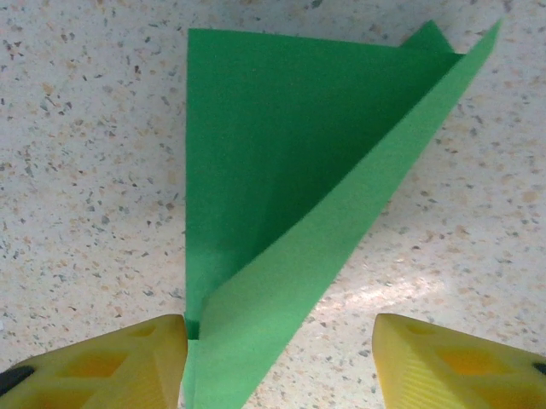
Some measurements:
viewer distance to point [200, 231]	12.3 centimeters
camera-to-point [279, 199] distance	11.5 centimeters
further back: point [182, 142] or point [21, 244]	Point [21, 244]
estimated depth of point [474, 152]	11.0 centimeters
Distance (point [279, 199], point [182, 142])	4.2 centimeters
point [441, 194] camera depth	11.5 centimeters
